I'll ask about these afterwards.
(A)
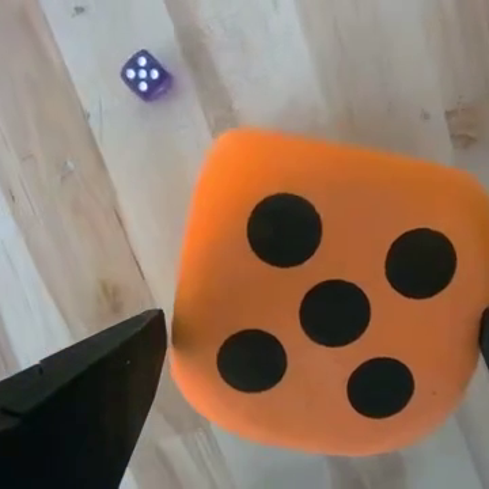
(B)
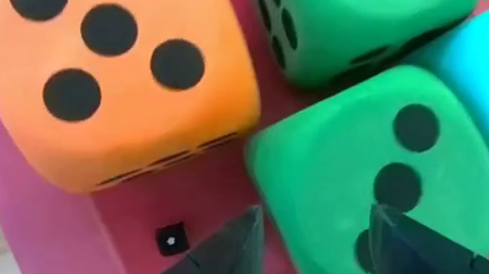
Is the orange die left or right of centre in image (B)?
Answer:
Left
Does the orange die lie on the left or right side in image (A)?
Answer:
Right
